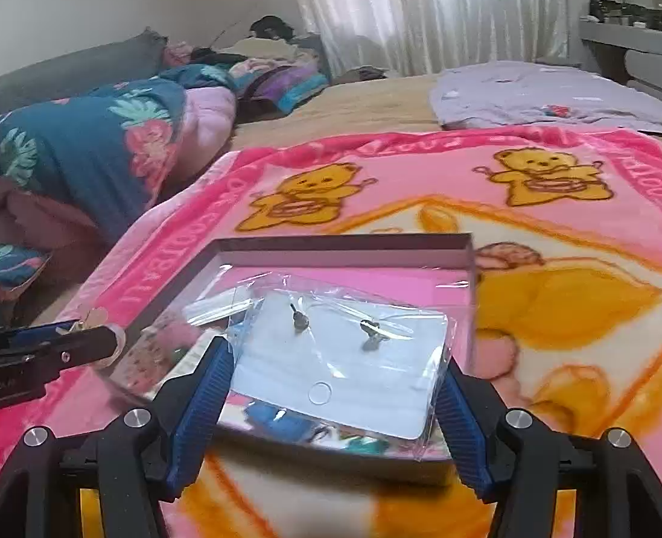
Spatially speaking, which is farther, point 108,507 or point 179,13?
point 179,13

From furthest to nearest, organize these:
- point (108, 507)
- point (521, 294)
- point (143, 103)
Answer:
point (143, 103)
point (521, 294)
point (108, 507)

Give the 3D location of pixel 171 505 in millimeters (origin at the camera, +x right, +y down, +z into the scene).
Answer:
(-108, 162, 197)

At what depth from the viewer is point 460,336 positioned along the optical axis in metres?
0.279

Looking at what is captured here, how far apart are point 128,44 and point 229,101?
1149mm

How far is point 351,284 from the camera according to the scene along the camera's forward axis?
0.367 m

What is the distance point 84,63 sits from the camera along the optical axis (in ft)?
4.199

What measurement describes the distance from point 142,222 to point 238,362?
1.806 ft

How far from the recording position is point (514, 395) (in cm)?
22.5

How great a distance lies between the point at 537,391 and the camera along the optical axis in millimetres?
220

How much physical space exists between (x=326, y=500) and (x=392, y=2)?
2.763m

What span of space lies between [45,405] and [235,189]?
49.5 cm

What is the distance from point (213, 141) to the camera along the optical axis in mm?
865

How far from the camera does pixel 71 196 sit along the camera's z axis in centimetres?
47.5

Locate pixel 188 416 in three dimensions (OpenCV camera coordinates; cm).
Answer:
(-3.2, 3.4, 7.5)

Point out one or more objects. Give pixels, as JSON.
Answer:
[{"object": "clear bag", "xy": [343, 367]}]

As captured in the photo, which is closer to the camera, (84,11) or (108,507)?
(108,507)

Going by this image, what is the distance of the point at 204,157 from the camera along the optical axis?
2.767ft
